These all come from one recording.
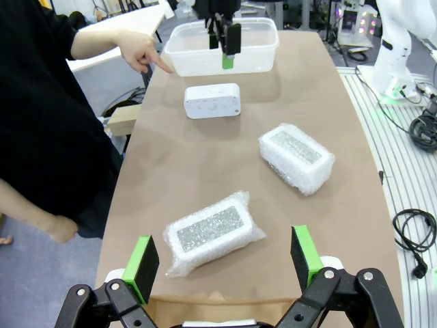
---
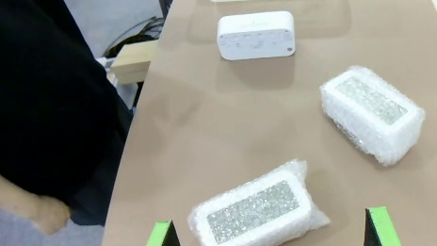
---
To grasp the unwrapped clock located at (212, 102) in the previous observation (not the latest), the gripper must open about 8.3cm.
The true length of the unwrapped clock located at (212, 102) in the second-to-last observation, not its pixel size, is 13.5cm.
